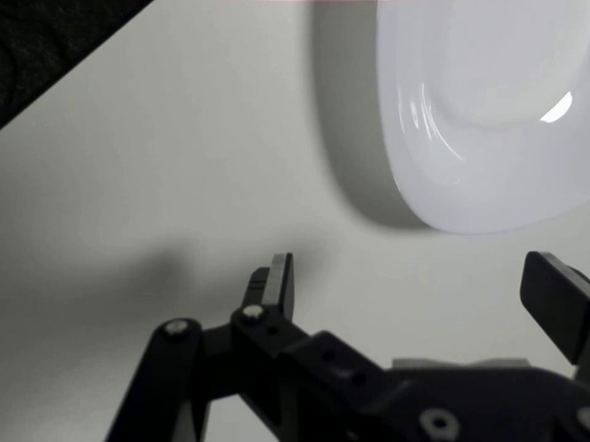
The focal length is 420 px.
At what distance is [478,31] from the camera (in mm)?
210

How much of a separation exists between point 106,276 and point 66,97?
0.083m

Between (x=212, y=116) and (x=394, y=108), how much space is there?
3.15 inches

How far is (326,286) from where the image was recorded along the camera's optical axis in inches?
9.99

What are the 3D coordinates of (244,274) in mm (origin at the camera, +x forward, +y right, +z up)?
(232, -27, -29)

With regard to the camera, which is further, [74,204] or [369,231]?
[369,231]

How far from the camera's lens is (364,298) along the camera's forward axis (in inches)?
10.58

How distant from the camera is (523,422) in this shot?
7.2 centimetres

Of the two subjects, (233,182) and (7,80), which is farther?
(7,80)

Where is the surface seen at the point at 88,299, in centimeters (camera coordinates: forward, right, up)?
(20.9, -9.8, -3.8)

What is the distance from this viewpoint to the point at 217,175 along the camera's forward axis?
0.663ft

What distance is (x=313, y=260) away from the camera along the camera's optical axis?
9.54 inches

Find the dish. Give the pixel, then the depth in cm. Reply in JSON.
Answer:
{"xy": [527, 160], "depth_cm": 24.4}

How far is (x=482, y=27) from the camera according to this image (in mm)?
210

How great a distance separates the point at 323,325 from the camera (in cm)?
26.7

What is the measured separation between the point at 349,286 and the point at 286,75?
133 millimetres

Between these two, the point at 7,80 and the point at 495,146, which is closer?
the point at 495,146

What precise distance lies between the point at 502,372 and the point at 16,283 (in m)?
0.199
